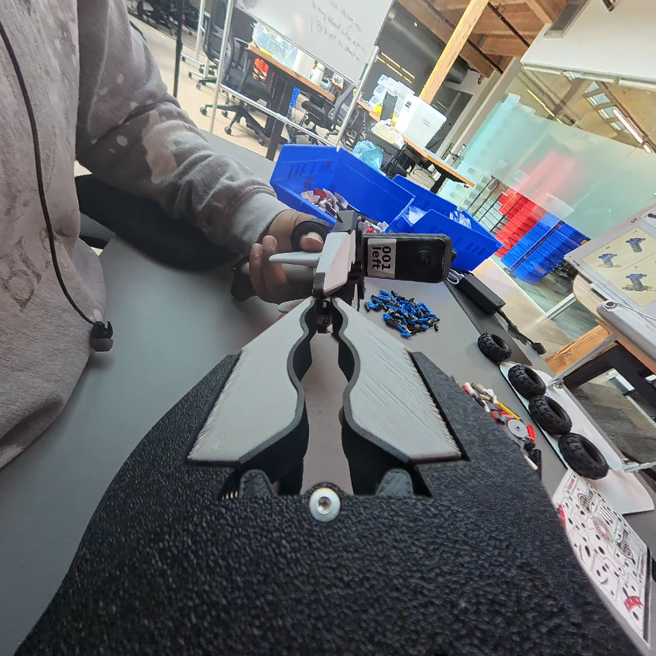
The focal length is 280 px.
- Distance of point <635, 571> from the lens? (Unit: metres)
- Point <635, 571> sits about 0.29 m away.
- Estimate the distance from the camera to point <504, 146>. (Unit: metres)
- Approximately 4.82 m.
- Looking at this photo, what's the depth of point <624, 419>? (Unit: metres)
- Roughly 2.39 m.
